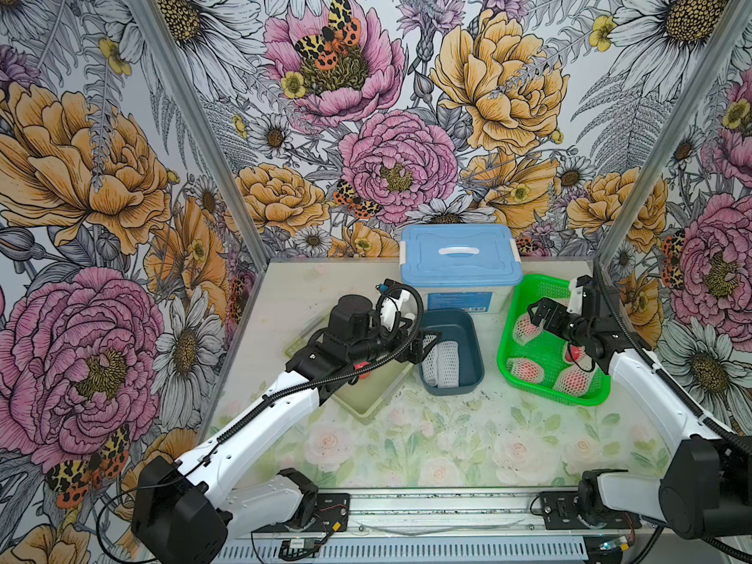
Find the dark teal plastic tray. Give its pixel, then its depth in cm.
(458, 326), 104.6 cm
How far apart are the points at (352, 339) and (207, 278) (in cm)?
59.4
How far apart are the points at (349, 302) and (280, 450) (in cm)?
48.8
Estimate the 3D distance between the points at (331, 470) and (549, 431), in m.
0.525
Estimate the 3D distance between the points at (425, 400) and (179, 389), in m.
0.587
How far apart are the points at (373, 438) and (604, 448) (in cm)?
54.7
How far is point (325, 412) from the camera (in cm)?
89.6
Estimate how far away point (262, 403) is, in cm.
48.7
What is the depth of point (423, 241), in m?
1.039
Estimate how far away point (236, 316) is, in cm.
110.8
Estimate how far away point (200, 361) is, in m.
0.923
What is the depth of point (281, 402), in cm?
49.4
